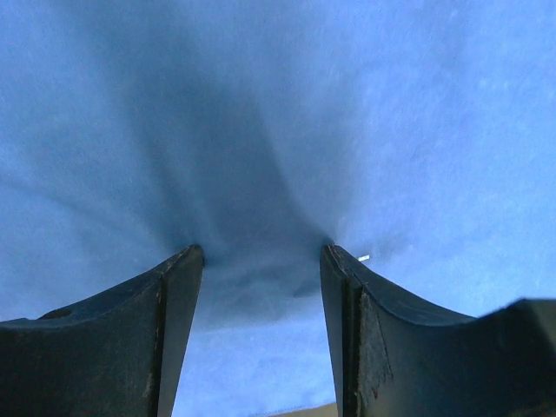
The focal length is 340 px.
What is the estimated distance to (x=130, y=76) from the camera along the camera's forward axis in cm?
10.0

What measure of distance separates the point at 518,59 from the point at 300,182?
3.06 inches

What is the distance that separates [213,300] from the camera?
0.159 metres

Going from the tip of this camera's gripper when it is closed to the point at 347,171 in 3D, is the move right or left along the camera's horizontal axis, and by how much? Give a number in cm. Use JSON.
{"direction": "right", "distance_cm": 3.3}

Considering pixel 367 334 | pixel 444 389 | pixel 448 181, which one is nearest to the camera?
pixel 444 389

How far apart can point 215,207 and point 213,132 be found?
3.0 centimetres

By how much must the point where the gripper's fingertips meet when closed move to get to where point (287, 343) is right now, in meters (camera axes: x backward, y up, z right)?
(-0.034, -0.054, 0.013)

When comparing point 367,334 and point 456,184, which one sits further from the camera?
point 456,184

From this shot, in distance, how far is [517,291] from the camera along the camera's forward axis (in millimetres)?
168

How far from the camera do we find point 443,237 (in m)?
0.144

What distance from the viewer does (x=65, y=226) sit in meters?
0.130

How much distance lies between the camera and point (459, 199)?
0.133 meters

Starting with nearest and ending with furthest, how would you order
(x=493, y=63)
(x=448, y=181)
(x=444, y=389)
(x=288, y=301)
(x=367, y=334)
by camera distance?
(x=444, y=389) → (x=367, y=334) → (x=493, y=63) → (x=448, y=181) → (x=288, y=301)

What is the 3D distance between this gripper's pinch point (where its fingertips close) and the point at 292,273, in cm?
1.8

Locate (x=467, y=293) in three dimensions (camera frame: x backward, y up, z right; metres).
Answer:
(-0.167, -0.040, 0.093)

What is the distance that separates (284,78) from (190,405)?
8.15 inches

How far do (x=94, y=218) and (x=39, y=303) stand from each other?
0.199ft

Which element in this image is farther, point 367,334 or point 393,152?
point 393,152

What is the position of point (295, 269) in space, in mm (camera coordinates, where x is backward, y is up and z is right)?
(-151, -26, 8)

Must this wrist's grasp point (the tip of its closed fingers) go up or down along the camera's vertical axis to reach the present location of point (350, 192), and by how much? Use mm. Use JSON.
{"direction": "up", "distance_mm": 24}

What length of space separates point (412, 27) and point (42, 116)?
11.4 cm

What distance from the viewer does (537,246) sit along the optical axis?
151mm

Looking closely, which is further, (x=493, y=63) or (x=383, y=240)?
(x=383, y=240)

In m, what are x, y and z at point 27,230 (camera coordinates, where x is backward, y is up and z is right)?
(-0.130, -0.007, -0.097)

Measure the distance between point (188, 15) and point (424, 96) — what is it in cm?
7.5

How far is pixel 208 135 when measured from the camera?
11.2 cm

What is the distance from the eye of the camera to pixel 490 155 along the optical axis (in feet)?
0.403
